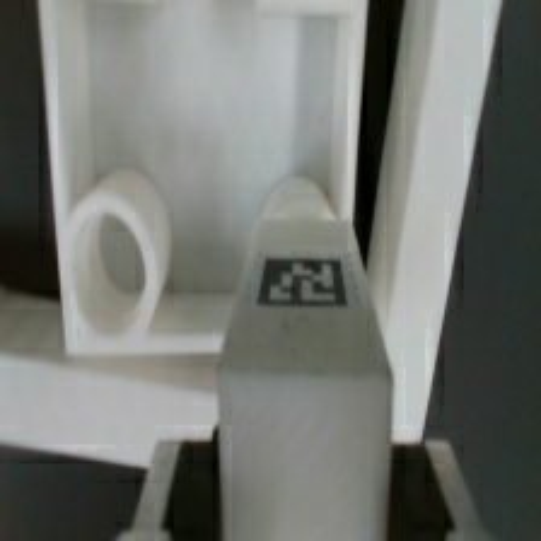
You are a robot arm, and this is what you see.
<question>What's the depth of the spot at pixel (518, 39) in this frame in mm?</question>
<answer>154 millimeters</answer>
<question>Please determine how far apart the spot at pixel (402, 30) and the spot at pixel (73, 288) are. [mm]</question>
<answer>131 millimeters</answer>
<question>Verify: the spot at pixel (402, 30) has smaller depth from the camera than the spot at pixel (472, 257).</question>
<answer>Yes</answer>
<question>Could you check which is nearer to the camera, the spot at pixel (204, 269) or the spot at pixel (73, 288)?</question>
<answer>The spot at pixel (73, 288)</answer>
